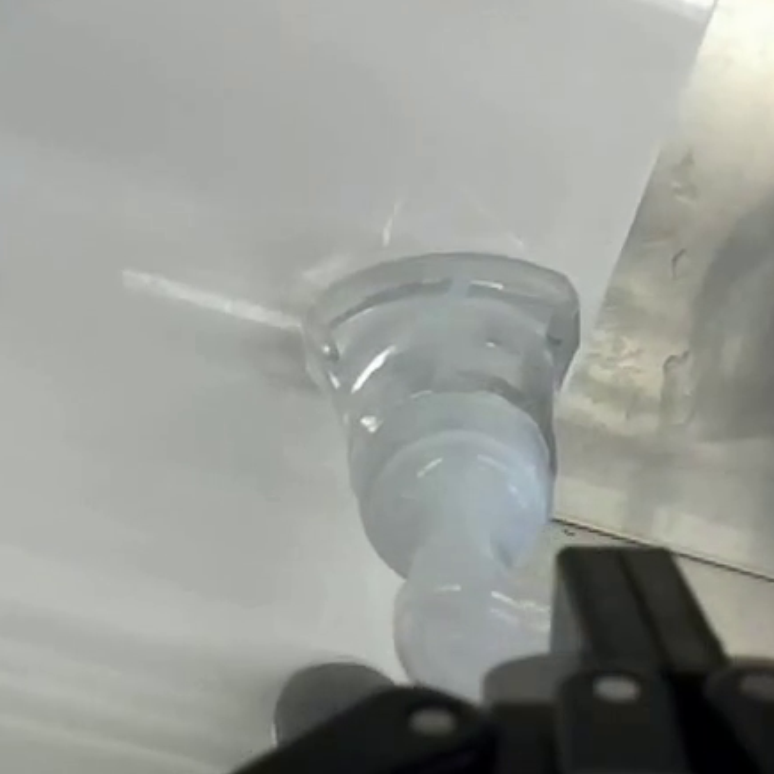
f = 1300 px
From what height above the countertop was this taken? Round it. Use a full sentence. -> The lens's height over the countertop is 38 centimetres.
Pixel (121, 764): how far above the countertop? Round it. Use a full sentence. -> Relative to the countertop, the height of pixel (121, 764) is 0 centimetres.
